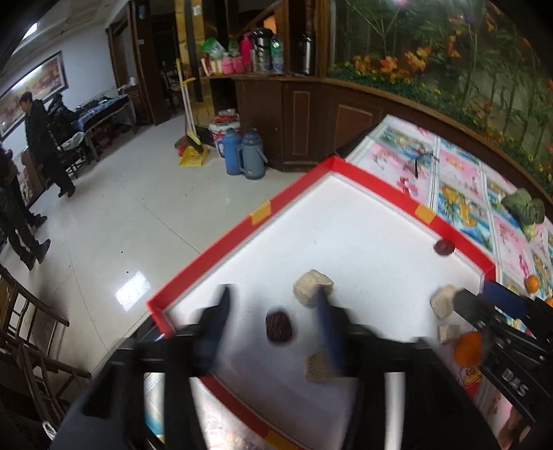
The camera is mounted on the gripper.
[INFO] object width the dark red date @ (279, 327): 19 mm
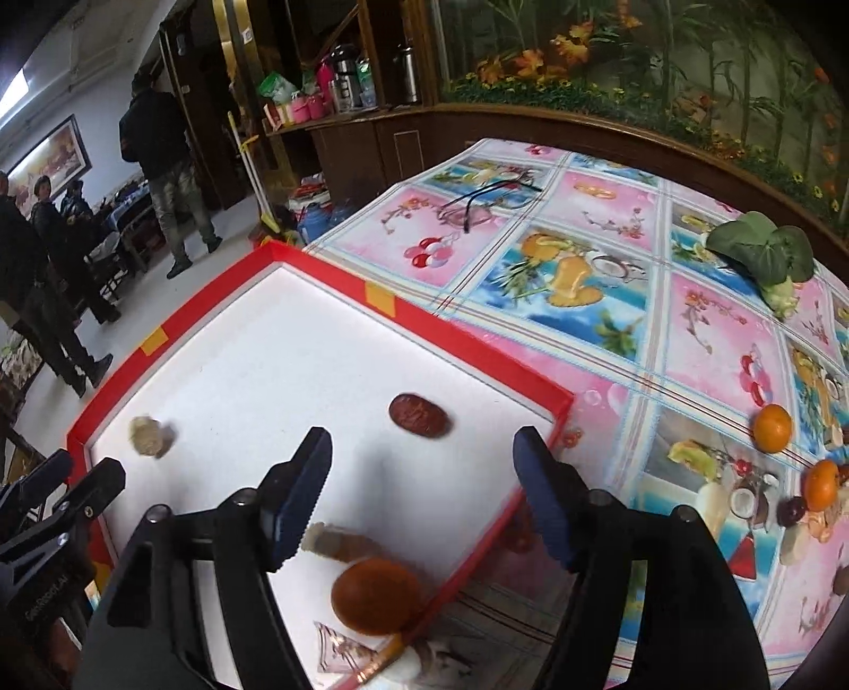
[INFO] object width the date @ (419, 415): 18 mm
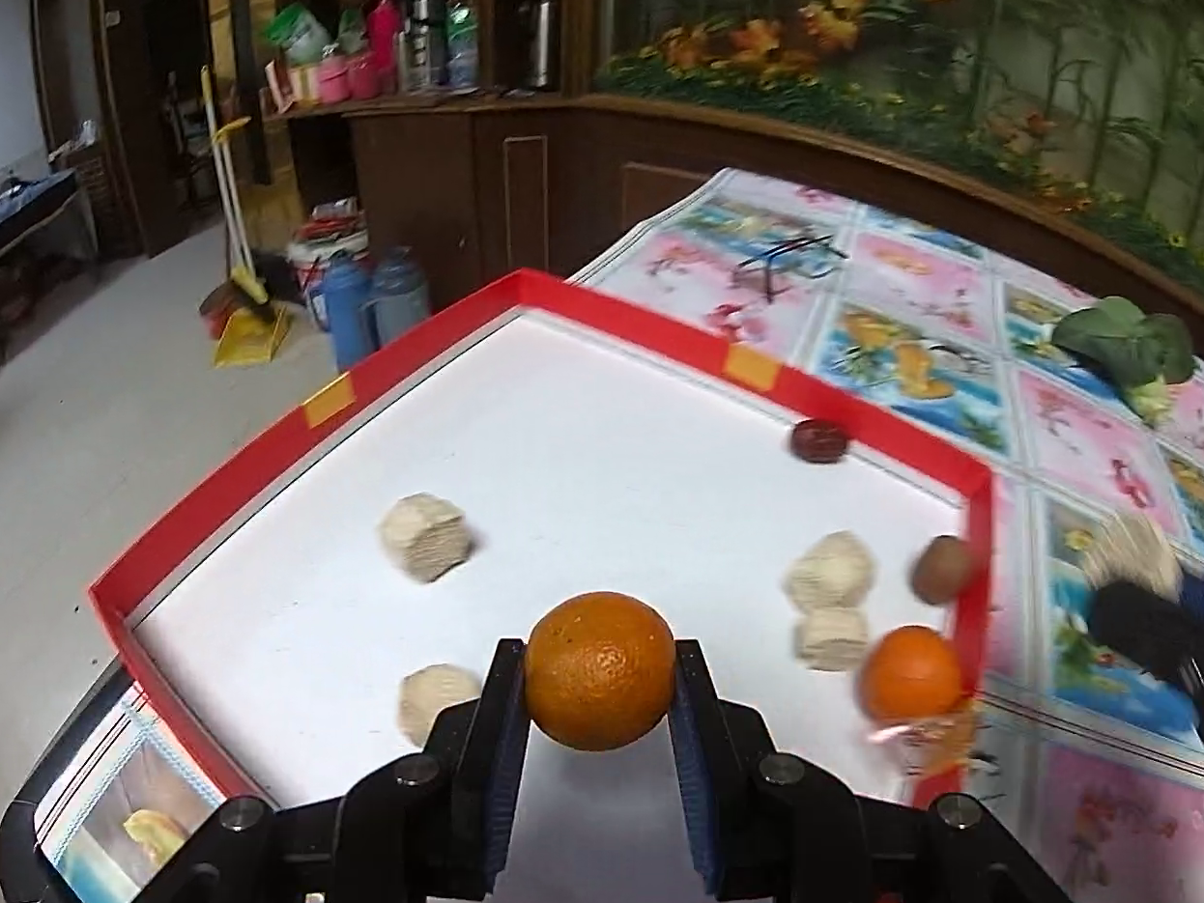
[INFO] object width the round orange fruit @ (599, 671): 28 mm
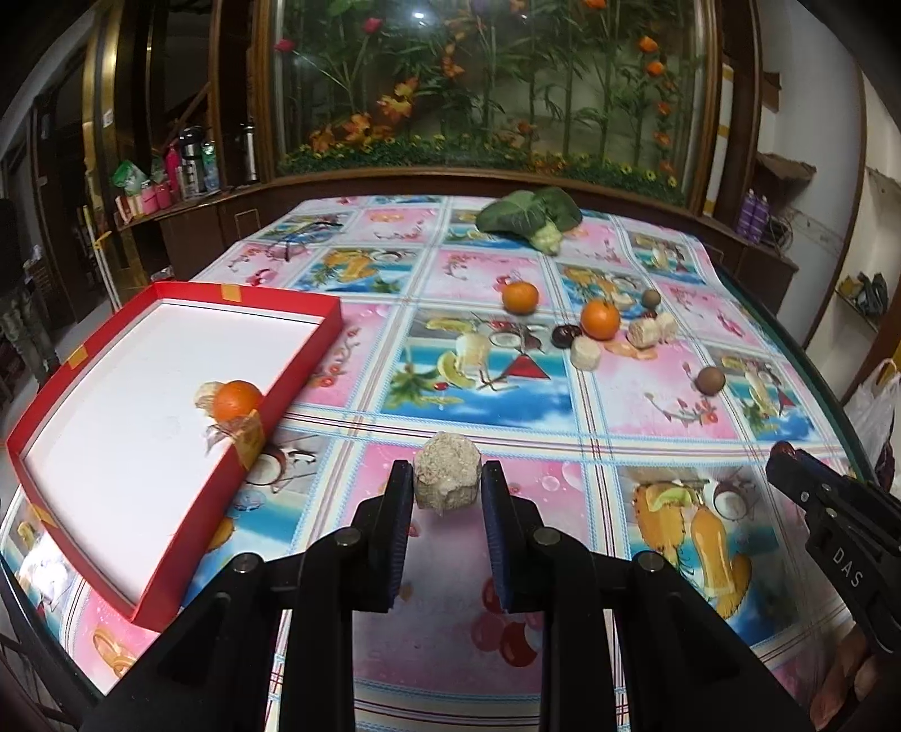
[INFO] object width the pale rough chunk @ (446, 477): 22 mm
